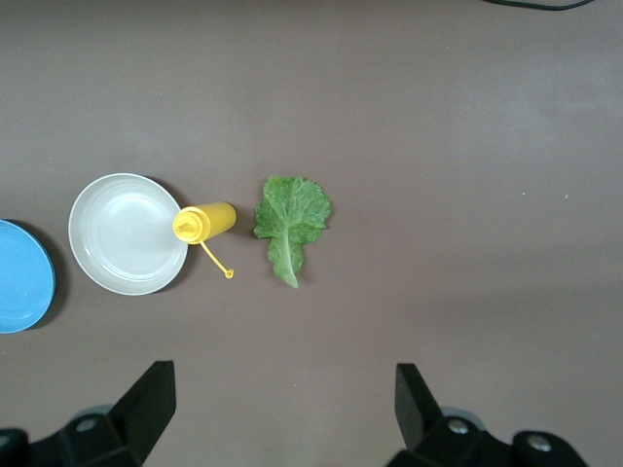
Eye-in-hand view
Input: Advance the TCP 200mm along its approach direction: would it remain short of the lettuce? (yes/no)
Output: Yes.
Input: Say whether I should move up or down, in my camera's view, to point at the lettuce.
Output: It's up.
